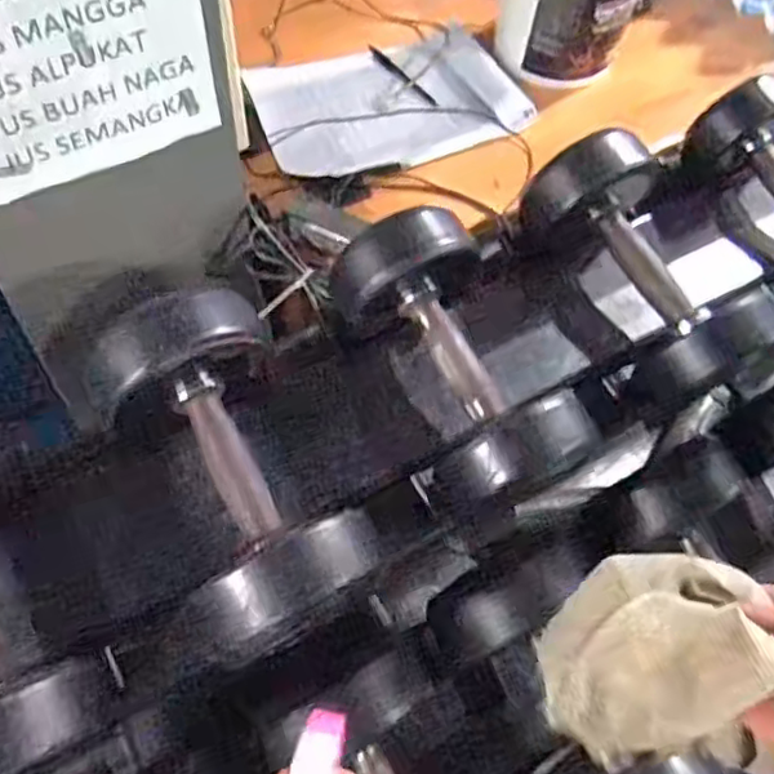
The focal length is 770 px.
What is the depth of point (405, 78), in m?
1.060
